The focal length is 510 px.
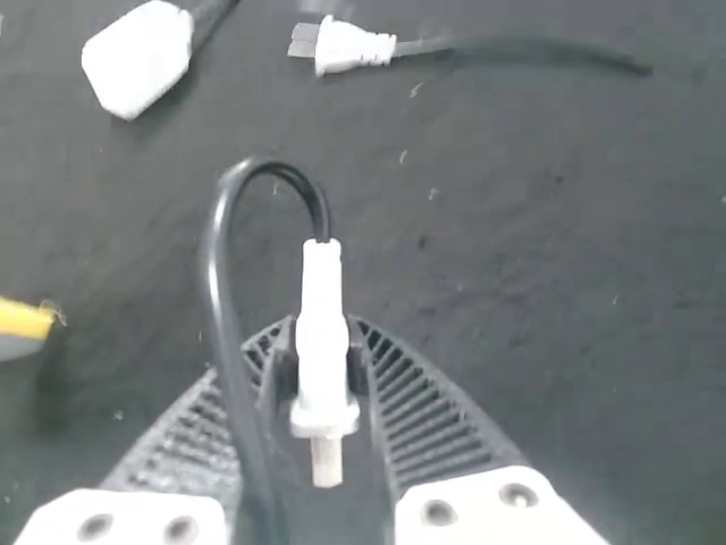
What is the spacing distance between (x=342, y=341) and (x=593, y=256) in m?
0.13

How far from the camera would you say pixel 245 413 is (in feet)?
0.29

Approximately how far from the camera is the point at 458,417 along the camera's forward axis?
94 millimetres

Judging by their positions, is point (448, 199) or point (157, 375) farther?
point (448, 199)

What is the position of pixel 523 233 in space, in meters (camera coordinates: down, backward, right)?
(-0.013, -0.217, 0.070)

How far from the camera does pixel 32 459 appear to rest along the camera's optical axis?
0.19m

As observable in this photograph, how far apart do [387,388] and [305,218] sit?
136mm

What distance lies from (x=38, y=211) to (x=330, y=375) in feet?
0.63

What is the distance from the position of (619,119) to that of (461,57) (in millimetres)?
84

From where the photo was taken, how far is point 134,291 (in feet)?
0.71

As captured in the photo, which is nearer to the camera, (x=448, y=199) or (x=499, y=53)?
(x=448, y=199)

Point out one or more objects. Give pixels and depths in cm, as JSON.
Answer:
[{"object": "white two-prong plug", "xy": [320, 285], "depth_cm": 12.5}]

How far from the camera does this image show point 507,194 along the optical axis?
226 millimetres

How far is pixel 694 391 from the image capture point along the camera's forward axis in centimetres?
18.1

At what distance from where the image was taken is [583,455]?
0.17 m

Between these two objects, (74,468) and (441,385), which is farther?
(74,468)

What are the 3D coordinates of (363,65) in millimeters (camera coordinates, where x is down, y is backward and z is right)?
(-104, -270, 4)

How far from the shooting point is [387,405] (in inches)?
3.91
